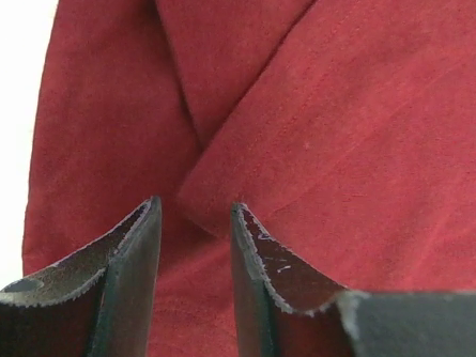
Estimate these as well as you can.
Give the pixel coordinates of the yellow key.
No yellow key visible
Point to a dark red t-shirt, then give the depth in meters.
(352, 94), 0.158 m
